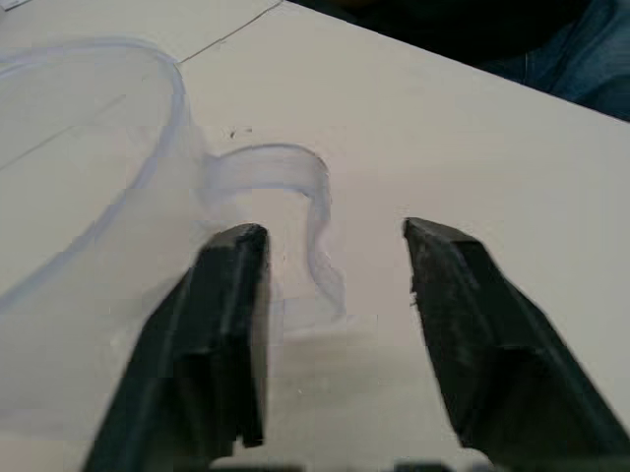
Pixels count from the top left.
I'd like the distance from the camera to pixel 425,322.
Approximately 8.7 cm
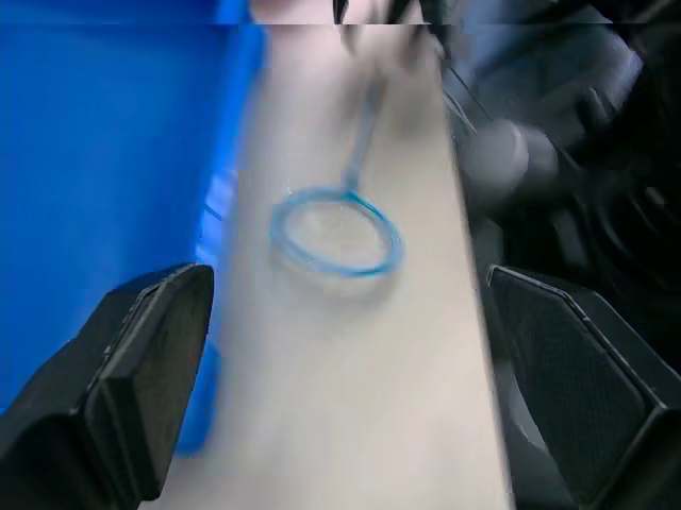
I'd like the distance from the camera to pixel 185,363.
Approximately 8.1 cm
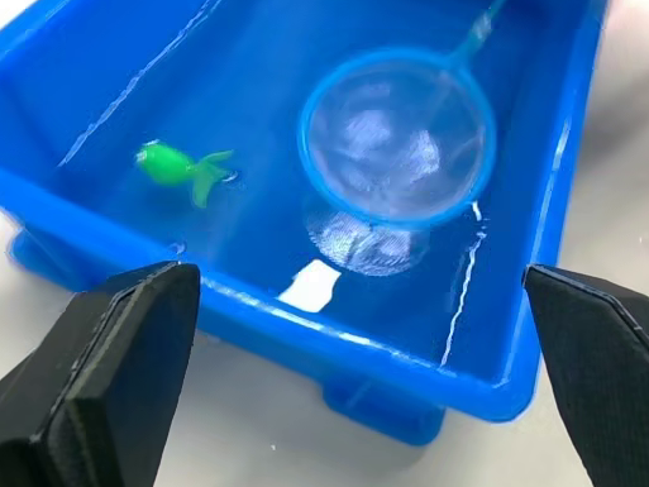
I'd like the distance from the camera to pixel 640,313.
Approximately 6.7 cm
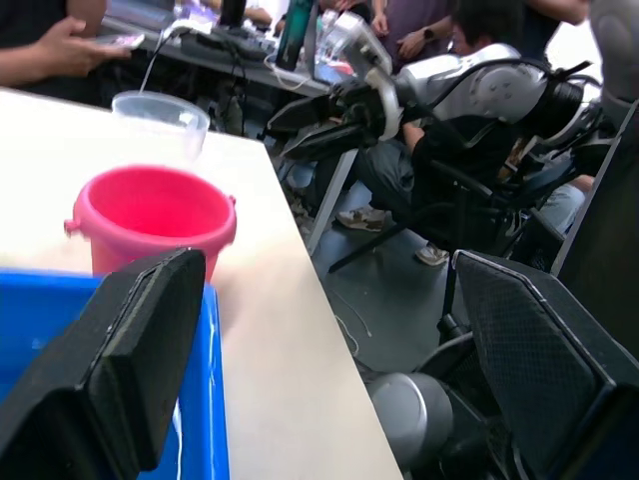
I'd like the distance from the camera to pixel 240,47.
Approximately 98.5 cm
